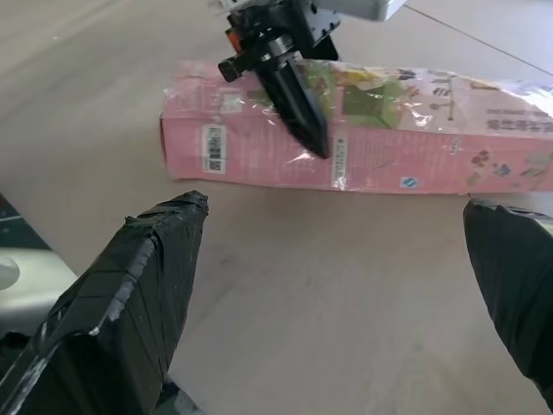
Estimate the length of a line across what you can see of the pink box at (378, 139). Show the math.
Actual size ≈ 7.4 cm
Opposite edges: (376, 191), (383, 68)
Size in pixels = √((383 - 376)² + (191 - 68)²) = 123 px
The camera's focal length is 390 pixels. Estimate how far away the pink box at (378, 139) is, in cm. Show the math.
Distance = focal length × actual size / size in pixels = 390 × 7.4 / 123 = 23.5 cm
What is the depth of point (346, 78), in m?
0.217
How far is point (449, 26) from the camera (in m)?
0.336
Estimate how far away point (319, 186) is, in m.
0.238
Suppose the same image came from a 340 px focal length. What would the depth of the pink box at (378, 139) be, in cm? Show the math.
Distance = focal length × actual size / size in pixels = 340 × 7.4 / 123 = 20.5 cm
